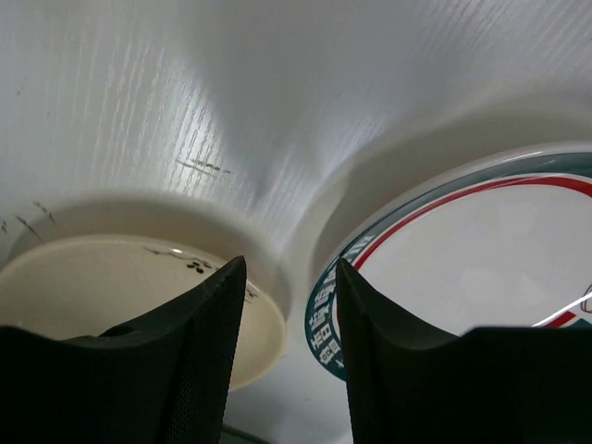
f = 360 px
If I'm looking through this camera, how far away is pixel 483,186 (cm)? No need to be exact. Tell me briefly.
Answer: I'd estimate 15cm.
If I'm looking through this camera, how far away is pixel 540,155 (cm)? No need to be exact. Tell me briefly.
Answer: I'd estimate 14cm.
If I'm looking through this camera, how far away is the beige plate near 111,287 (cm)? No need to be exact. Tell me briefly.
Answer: I'd estimate 18cm.
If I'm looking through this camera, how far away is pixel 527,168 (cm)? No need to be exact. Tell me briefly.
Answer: I'd estimate 15cm.
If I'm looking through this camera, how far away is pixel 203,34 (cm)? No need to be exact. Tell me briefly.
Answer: I'd estimate 11cm.
